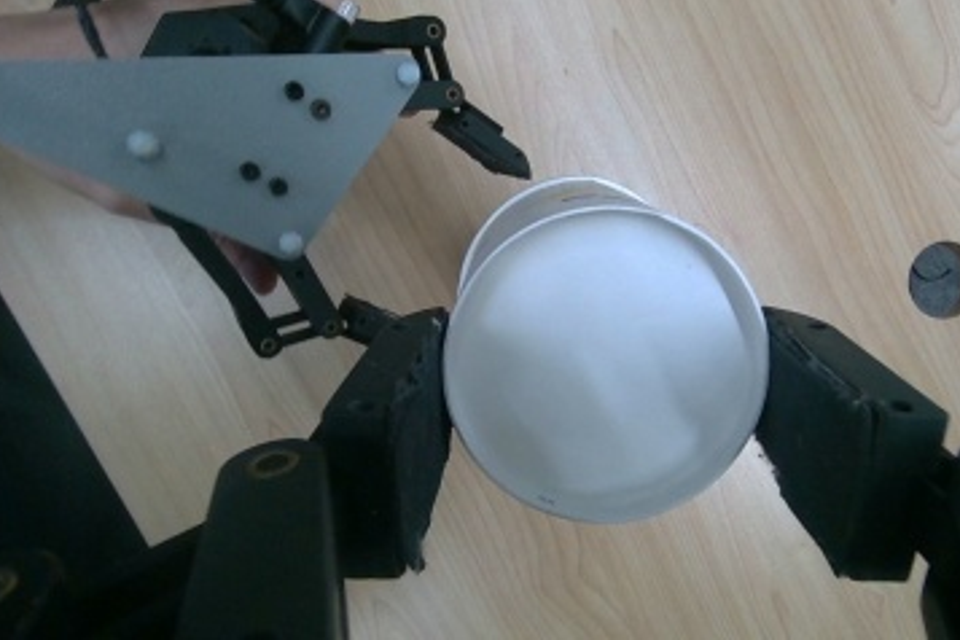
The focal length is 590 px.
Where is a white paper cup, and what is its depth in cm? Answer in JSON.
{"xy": [609, 340], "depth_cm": 9.2}
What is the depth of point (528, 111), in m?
0.343
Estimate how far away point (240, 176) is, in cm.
13.7
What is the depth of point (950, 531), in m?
0.065
